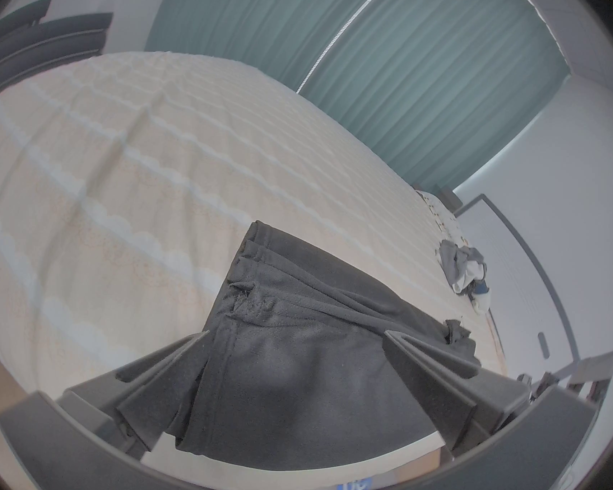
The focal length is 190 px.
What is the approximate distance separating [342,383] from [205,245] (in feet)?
0.539

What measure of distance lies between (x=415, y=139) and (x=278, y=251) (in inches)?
69.70

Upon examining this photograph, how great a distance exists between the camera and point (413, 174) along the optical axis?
157.4 centimetres

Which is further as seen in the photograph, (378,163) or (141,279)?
(378,163)

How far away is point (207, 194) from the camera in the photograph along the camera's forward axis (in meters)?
0.170

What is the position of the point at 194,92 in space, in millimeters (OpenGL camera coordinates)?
(-217, 305, -266)

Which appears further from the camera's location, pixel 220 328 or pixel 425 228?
pixel 425 228

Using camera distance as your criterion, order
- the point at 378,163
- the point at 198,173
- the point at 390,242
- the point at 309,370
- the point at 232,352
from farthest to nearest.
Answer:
the point at 378,163
the point at 390,242
the point at 198,173
the point at 309,370
the point at 232,352

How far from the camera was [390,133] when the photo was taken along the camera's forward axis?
53.15 inches

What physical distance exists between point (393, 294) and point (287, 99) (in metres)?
0.817

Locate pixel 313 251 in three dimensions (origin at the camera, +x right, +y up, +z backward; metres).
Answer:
(0.007, -0.007, -0.190)

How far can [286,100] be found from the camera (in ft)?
2.056

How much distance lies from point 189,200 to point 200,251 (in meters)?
0.056

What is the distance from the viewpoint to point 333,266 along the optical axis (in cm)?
19.7

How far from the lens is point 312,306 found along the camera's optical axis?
0.521 feet

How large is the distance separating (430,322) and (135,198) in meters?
0.436

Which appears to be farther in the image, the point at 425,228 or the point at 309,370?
the point at 425,228

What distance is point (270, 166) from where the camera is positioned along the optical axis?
0.263 meters

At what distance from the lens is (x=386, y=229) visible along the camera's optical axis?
406mm

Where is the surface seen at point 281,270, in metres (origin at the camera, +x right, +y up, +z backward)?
(-0.021, -0.022, -0.155)

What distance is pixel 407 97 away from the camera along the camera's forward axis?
1.113m

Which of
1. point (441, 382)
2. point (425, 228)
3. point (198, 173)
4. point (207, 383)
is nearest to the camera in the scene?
point (441, 382)
